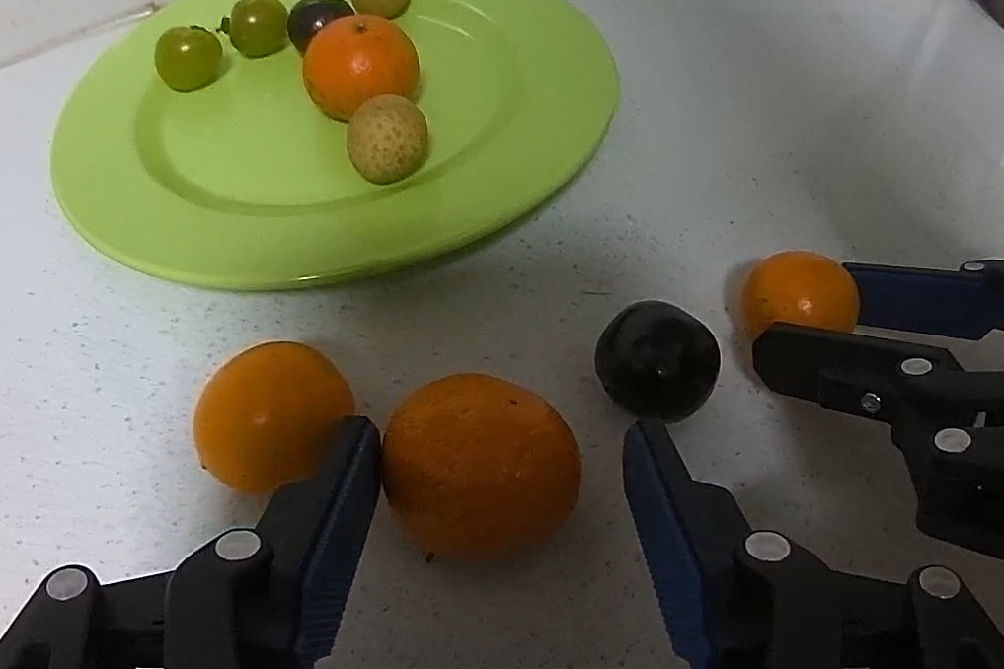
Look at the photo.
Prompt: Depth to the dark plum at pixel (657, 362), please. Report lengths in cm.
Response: 13.2

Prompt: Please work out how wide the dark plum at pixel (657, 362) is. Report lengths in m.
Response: 0.030

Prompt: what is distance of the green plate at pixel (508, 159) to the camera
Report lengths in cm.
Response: 18.4

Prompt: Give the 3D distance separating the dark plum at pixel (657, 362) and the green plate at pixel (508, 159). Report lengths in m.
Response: 0.083

